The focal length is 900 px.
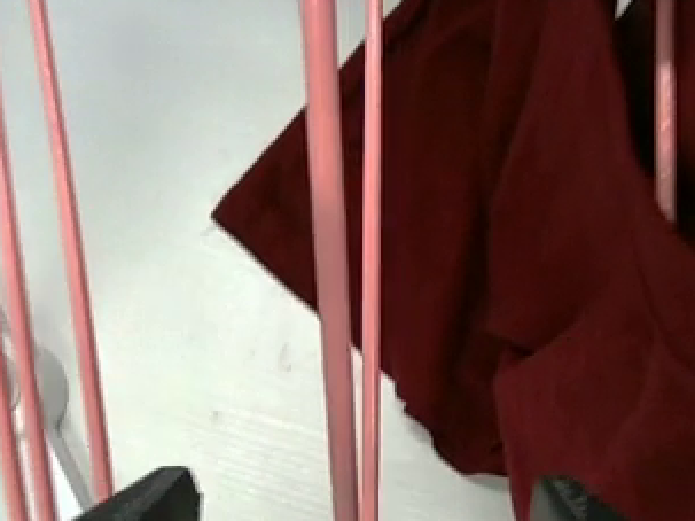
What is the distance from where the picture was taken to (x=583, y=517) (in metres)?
0.111

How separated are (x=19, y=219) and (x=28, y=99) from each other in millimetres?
65

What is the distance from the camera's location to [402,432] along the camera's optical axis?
435mm

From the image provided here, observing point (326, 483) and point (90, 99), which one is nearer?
point (326, 483)

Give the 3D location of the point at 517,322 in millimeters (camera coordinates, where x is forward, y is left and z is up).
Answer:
(353, -67, -25)

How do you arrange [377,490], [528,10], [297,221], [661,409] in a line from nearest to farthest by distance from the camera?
[661,409] < [528,10] < [377,490] < [297,221]

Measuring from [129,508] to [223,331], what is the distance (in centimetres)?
33.7

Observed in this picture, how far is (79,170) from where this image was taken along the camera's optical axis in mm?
486

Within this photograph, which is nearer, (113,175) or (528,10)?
(528,10)

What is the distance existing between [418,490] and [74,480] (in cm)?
16.9

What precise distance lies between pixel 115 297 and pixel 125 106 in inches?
4.01

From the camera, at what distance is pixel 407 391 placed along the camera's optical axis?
16.78 inches

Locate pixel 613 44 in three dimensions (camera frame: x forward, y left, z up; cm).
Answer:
(21.6, -6.3, 5.0)

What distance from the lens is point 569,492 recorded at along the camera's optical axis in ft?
0.410

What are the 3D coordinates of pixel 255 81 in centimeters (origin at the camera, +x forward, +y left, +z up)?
(48.8, 4.7, 9.2)

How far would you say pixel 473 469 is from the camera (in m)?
0.415

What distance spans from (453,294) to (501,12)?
12.7 centimetres

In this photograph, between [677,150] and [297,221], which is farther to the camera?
[297,221]

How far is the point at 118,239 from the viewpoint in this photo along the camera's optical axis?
0.475 meters

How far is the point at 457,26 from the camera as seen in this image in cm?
46.0

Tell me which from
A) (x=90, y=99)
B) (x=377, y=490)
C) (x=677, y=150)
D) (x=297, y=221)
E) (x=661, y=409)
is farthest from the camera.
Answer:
(x=90, y=99)

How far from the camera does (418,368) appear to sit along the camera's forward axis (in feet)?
1.395

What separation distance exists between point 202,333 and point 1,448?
0.360 feet
